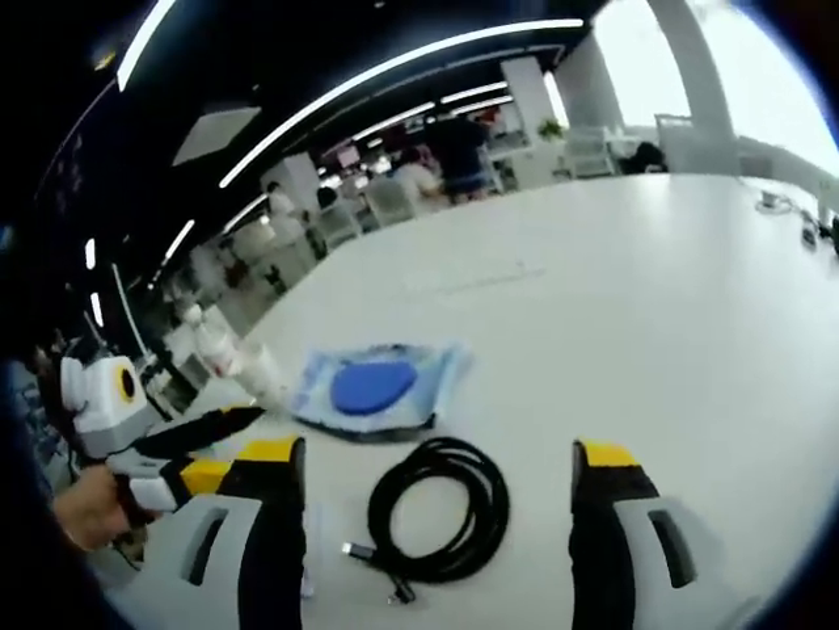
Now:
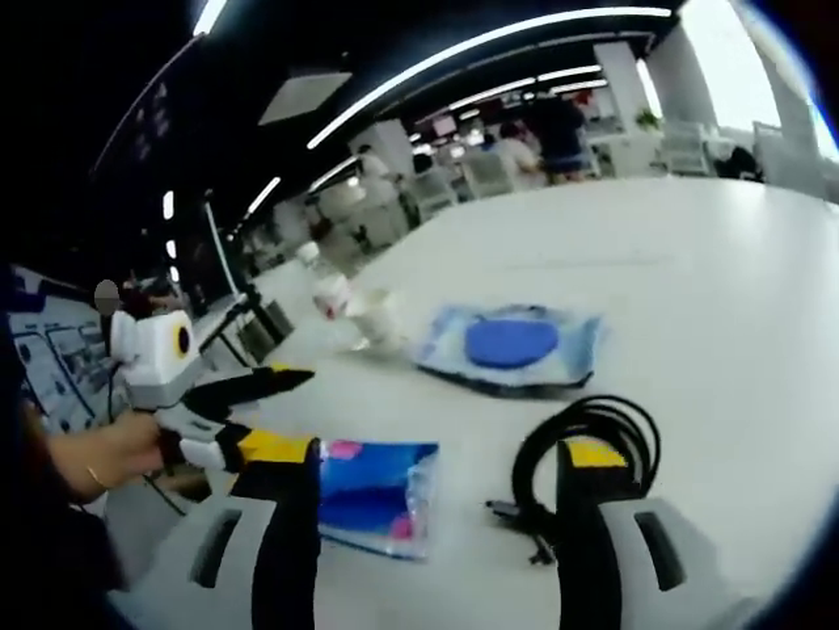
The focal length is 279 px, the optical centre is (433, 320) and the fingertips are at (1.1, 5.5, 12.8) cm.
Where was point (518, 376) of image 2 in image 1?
[373, 421]
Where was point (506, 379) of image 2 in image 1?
[362, 426]
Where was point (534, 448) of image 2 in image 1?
[387, 492]
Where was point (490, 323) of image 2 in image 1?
[356, 367]
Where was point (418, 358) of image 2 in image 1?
[293, 409]
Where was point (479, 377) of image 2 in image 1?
[339, 425]
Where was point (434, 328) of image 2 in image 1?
[306, 378]
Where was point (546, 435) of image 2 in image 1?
[399, 478]
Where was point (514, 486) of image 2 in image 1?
[371, 530]
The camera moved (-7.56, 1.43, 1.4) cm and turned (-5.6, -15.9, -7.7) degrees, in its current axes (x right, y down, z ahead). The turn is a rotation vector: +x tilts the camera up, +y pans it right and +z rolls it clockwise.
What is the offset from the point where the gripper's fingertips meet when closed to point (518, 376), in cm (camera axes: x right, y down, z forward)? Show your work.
Same point in image 1: (373, 421)
Lens distortion: too large to triangulate
Depth ≈ 25.3 cm
Right of the camera ≈ 8.1 cm
Down from the camera ≈ 5.3 cm
Offset = (right, down, depth) - fingertips = (8.1, 5.3, 25.3) - (1.1, 5.5, 12.8) = (7.0, -0.2, 12.5) cm
Would the fingertips close on that exact spot? no
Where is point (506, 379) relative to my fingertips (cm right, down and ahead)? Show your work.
Same point in image 1: (362, 426)
Lens distortion: too large to triangulate
Depth ≈ 25.1 cm
Right of the camera ≈ 6.8 cm
Down from the camera ≈ 5.6 cm
Offset = (right, down, depth) - fingertips = (6.8, 5.6, 25.1) - (1.1, 5.5, 12.8) = (5.7, 0.1, 12.3) cm
Would the fingertips close on that exact spot? no
